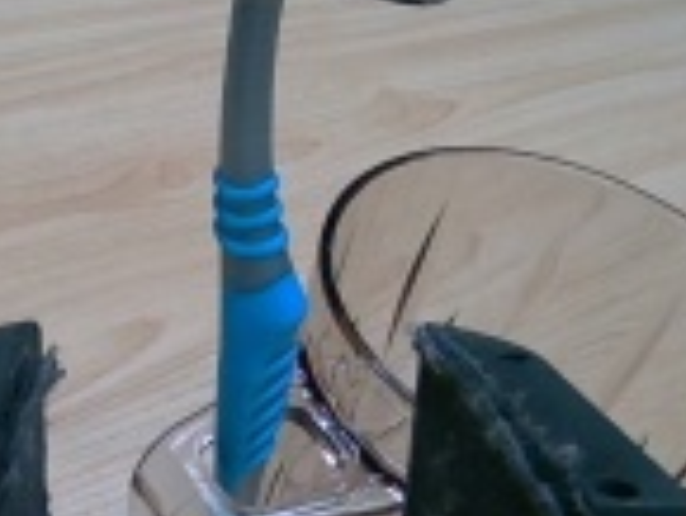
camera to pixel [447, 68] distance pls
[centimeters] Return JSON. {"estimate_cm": 42.9}
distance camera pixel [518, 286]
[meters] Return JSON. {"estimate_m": 0.214}
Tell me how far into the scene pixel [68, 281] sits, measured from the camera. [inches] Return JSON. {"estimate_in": 11.2}
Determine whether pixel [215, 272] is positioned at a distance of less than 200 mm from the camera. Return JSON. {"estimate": false}
